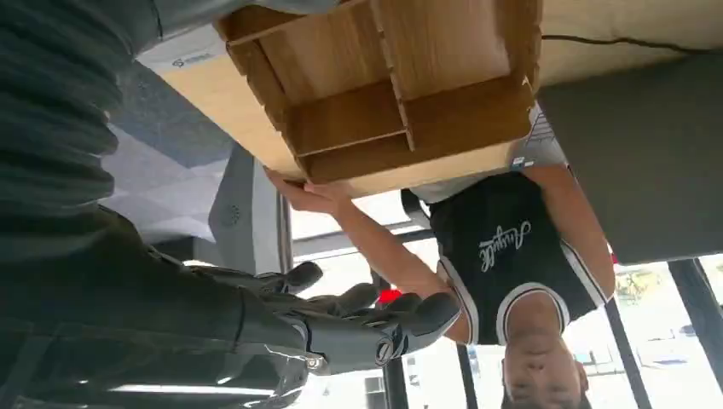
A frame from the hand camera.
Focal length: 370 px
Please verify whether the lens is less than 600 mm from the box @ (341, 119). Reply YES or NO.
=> YES
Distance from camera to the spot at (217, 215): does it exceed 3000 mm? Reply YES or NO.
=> NO
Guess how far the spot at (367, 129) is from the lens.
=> about 300 mm
